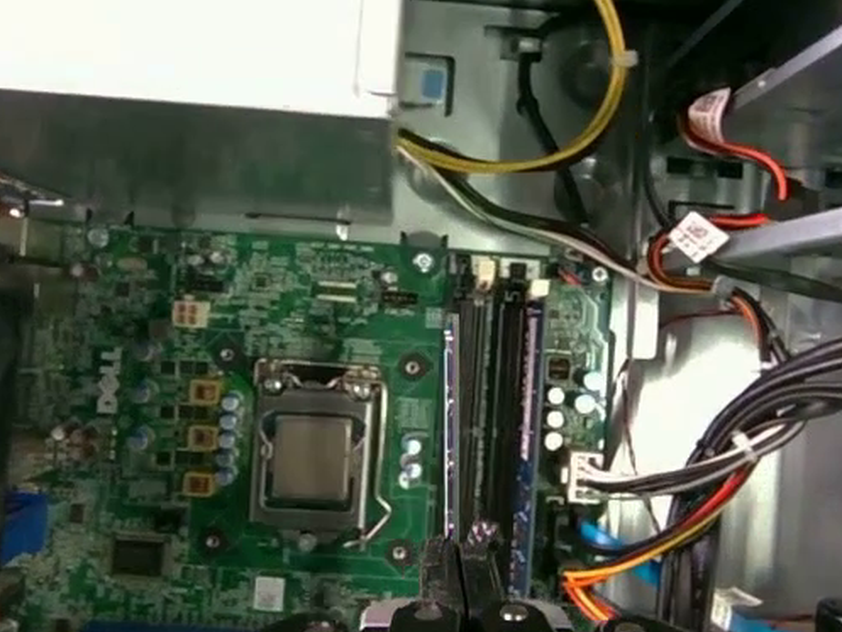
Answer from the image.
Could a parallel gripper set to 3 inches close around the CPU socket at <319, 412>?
yes
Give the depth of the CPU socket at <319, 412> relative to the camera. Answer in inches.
around 10.5 inches
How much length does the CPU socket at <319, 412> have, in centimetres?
around 6.6 centimetres
